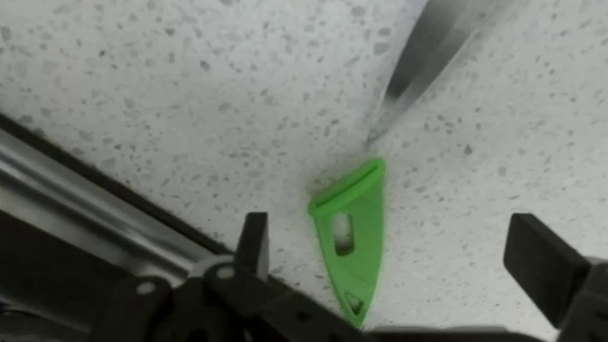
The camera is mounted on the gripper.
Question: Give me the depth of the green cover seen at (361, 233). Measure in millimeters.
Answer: 178

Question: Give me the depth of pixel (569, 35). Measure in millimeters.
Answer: 139

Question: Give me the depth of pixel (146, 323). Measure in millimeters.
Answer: 93

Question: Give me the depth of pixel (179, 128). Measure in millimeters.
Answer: 143

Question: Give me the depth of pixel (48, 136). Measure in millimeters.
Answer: 139

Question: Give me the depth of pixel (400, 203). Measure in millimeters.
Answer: 175

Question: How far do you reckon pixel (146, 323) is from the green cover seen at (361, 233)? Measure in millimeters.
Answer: 102

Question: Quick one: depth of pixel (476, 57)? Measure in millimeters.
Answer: 140

